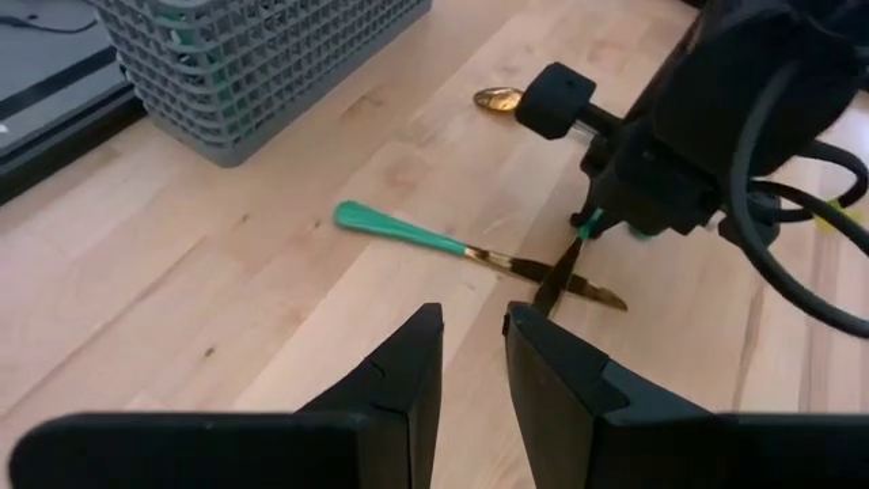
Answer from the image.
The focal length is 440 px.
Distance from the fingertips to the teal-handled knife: 8.9in.
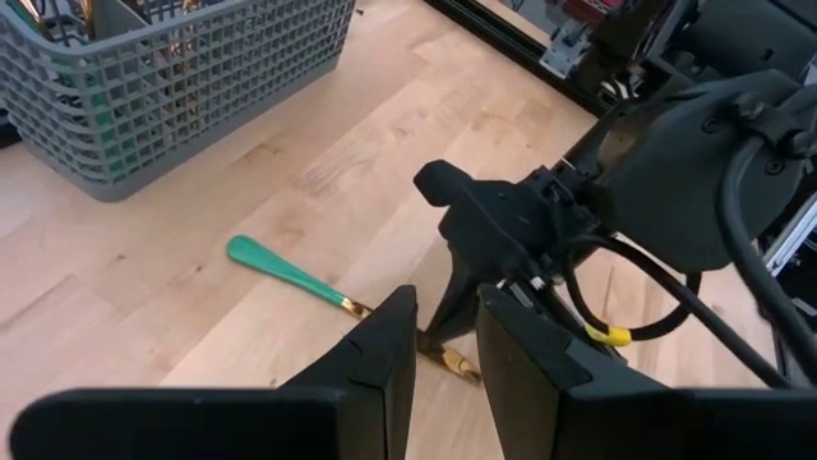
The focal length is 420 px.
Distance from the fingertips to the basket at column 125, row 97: 10.1in.
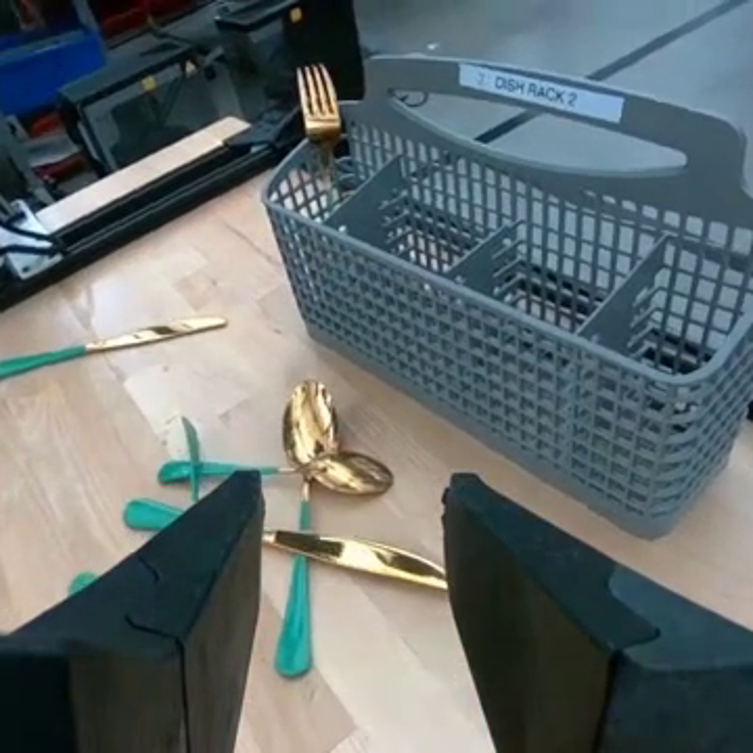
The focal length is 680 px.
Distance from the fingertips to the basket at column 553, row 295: 14.9in.
